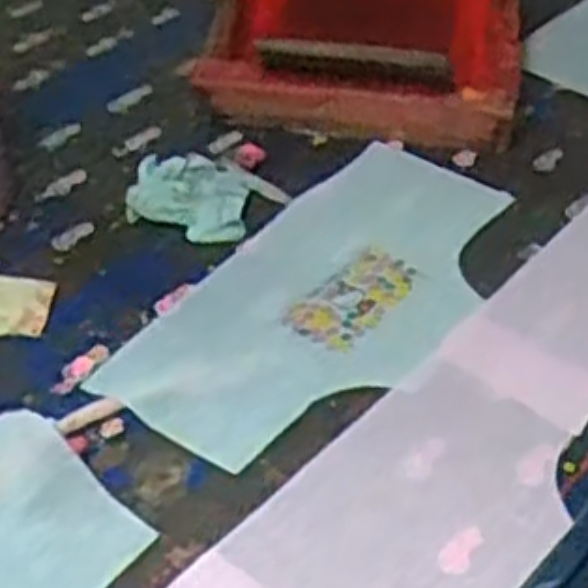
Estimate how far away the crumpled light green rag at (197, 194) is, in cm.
80.4
